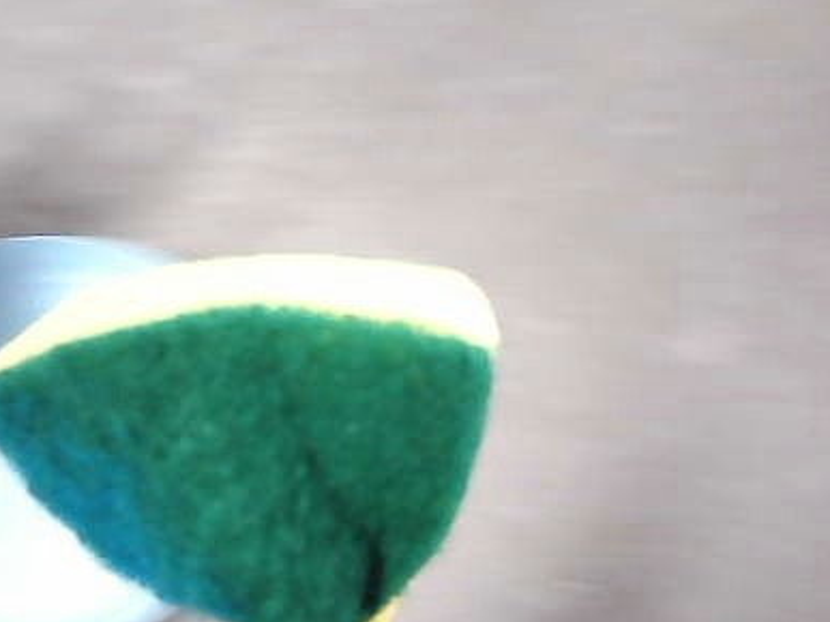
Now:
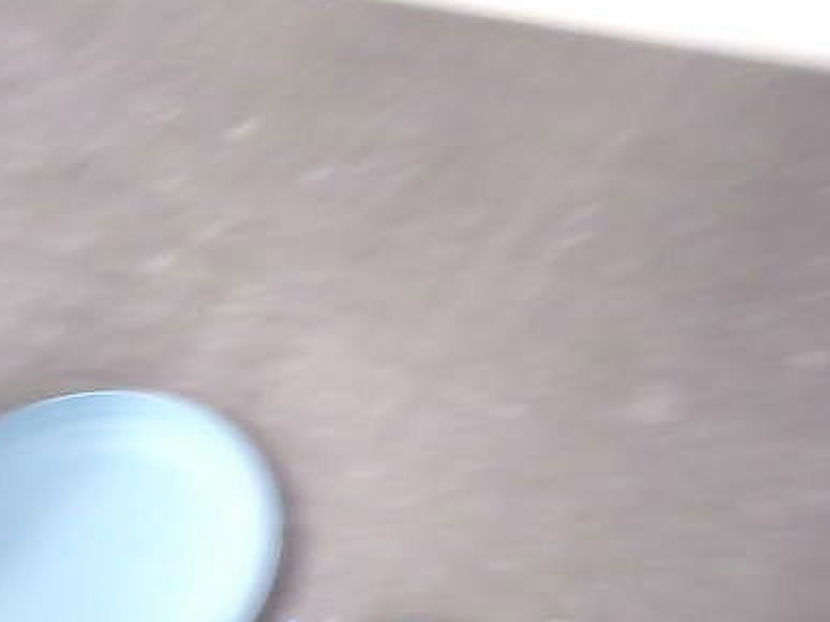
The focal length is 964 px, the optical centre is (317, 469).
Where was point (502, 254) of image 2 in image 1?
[557, 133]
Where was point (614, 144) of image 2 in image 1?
[699, 18]
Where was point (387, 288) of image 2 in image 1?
[419, 155]
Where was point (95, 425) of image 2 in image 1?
[61, 277]
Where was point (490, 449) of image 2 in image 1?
[517, 368]
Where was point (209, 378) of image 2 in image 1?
[200, 236]
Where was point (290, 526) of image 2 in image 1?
hidden
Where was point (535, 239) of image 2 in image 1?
[596, 120]
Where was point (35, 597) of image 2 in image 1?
out of view
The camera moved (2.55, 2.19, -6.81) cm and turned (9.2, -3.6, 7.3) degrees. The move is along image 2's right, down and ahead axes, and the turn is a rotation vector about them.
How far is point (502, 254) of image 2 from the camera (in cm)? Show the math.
Match in image 1: (557, 133)
Lens distortion: small
Without the rotation = (557, 133) rotated by (-9.2, 3.6, -7.3) degrees = (576, 264)
Disparity in x = 576 - 502 = 74 px
Pixels from centre = 576 - 317 = 259 px
Depth = (focal length * move right - pixels from centre * move ahead) / disparity = (964 * 2.55 - 259 * (-6.81)) / 74 = (2458.2 - (-1763.79)) / 74 = 4221.99 / 74 = 57.1 cm
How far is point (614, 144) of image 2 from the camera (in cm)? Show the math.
Match in image 1: (699, 18)
Lens distortion: small
Without the rotation = (699, 18) rotated by (-9.2, 3.6, -7.3) degrees = (695, 140)
Disparity in x = 695 - 614 = 81 px
Pixels from centre = 695 - 317 = 378 px
Depth = (focal length * move right - pixels from centre * move ahead) / disparity = (964 * 2.55 - 378 * (-6.81)) / 81 = (2458.2 - (-2574.18)) / 81 = 5032.38 / 81 = 62.1 cm
